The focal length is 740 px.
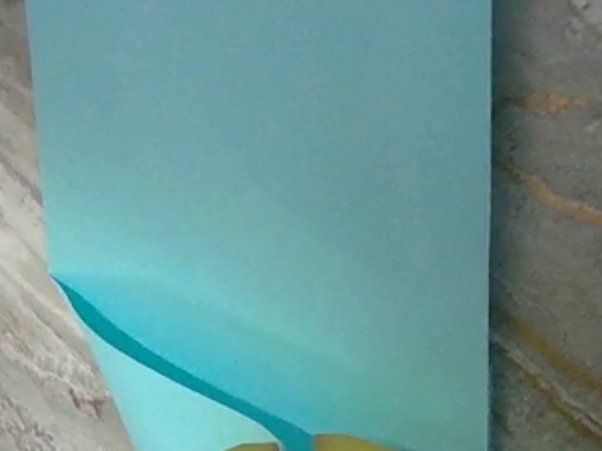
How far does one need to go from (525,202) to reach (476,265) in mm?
10

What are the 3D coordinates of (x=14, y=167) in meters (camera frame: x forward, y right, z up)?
(0.156, -0.061, 0.013)

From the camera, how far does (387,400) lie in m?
0.105

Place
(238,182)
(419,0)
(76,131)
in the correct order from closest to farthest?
(419,0)
(238,182)
(76,131)

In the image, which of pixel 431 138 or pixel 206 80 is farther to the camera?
pixel 206 80

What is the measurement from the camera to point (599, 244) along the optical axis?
0.085 m

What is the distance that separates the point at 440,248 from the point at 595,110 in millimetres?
26

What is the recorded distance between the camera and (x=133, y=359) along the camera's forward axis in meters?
0.136

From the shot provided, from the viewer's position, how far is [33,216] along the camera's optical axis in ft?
0.508

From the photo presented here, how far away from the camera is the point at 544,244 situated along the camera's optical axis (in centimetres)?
8.9

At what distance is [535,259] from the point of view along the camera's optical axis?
0.296ft

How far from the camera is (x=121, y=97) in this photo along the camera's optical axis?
0.425 feet

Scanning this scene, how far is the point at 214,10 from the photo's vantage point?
0.369ft

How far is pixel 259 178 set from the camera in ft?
0.371

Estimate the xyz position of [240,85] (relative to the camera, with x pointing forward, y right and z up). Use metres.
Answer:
(0.112, -0.009, 0.021)

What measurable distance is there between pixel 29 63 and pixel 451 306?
0.099 m

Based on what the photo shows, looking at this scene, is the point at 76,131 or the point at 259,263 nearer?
the point at 259,263

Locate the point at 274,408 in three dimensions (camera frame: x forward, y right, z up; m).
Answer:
(0.119, -0.004, -0.029)

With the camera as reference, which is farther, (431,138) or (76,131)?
(76,131)

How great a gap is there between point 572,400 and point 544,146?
0.031 meters

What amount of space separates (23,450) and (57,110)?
85 millimetres

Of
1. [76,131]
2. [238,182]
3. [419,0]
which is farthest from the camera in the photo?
[76,131]

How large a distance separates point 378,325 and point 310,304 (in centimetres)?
1.2
